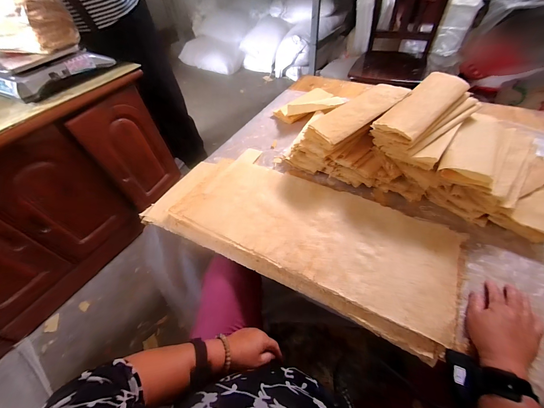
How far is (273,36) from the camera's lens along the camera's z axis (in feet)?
7.624

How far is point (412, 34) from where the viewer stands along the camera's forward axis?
1.443 metres

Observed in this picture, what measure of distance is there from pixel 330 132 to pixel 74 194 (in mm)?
1042

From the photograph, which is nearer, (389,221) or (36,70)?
(389,221)

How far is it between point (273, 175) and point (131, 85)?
71.3 cm

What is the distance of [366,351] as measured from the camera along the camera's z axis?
0.817m

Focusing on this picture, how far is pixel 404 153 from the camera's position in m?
0.570

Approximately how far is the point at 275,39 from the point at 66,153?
218.2cm

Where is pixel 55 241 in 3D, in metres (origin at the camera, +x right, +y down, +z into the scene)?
(-0.889, 0.155, 0.983)

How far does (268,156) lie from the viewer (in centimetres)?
82.3

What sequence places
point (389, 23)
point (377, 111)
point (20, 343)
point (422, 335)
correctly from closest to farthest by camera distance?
point (422, 335), point (377, 111), point (20, 343), point (389, 23)

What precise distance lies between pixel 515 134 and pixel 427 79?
26.0 cm

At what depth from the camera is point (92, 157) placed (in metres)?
0.948

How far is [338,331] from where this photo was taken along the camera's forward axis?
0.894 metres

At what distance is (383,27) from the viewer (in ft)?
4.826

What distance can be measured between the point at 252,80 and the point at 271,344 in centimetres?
242.2

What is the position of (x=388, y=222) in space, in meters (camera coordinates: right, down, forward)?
(0.290, 0.046, 0.585)

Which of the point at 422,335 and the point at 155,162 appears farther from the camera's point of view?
the point at 155,162

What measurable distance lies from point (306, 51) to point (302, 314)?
82.10 inches

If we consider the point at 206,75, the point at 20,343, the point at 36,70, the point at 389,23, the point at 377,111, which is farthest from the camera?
the point at 206,75

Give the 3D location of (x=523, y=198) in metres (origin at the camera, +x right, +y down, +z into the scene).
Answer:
(0.596, -0.013, 0.556)

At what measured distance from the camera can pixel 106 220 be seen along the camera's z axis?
1118 millimetres

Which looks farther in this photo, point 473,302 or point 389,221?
point 389,221
